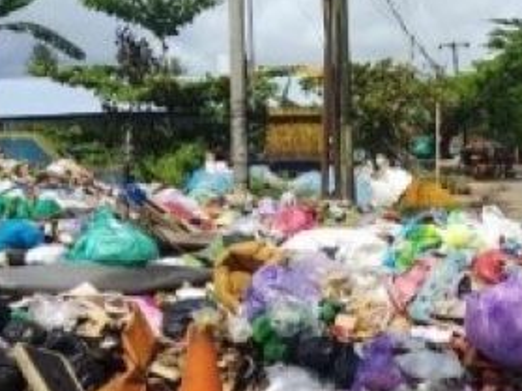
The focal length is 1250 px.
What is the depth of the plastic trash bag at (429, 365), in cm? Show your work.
Opposite edges: (398, 365), (462, 365)
True span ≈ 34.3 cm
Span in pixels = 462 − 398 = 64 px
Depth = focal length × true span ÷ span in pixels = 1250 × 34.3 ÷ 64 = 669.9 cm
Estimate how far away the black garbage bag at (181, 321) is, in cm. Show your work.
Opposite edges: (160, 307), (214, 307)
True span ≈ 32.7 cm
Span in pixels = 214 − 160 = 54 px
Depth = focal length × true span ÷ span in pixels = 1250 × 32.7 ÷ 54 = 756.9 cm
